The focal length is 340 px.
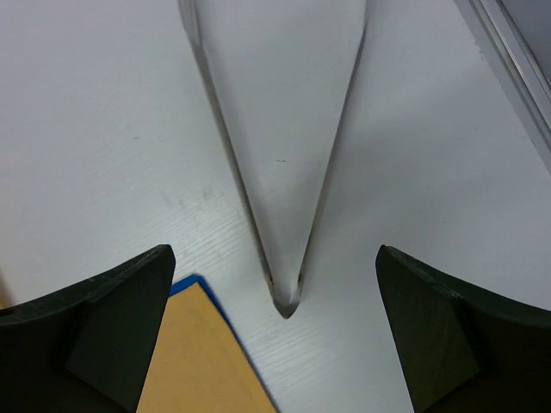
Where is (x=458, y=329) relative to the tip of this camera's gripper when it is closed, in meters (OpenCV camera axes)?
(0.044, 0.009, -0.069)

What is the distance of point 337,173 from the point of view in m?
0.268

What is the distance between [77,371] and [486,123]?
29.8 centimetres

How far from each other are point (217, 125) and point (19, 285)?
0.217 meters

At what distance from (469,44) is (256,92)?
6.72 inches

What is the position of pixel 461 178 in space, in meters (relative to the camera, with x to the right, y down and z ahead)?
(0.148, -0.021, 0.264)

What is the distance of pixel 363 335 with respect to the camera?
0.888ft

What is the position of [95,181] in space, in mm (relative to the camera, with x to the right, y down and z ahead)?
(-147, -20, 280)

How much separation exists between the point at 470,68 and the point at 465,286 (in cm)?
23.4

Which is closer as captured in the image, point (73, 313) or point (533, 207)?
point (73, 313)

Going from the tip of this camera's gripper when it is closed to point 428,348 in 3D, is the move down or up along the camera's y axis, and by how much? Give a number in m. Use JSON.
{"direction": "down", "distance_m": 0.020}

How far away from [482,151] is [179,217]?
246 millimetres

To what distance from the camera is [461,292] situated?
0.088 meters

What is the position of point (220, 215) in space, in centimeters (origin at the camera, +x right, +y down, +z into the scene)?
(-4.2, 0.8, 27.4)

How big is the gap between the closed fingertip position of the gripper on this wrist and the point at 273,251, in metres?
0.124

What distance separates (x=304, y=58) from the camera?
268mm

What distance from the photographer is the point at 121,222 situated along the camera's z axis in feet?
0.915

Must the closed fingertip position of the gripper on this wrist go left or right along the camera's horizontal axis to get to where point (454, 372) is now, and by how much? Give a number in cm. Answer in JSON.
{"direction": "right", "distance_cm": 4.5}

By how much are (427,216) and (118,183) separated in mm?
251

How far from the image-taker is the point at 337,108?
267 millimetres

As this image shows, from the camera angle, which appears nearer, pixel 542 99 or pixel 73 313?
pixel 73 313

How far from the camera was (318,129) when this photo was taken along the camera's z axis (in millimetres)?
268

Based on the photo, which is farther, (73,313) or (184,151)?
(184,151)

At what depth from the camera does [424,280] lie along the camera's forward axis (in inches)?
3.89

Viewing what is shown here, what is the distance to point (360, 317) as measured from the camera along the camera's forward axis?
10.65 inches
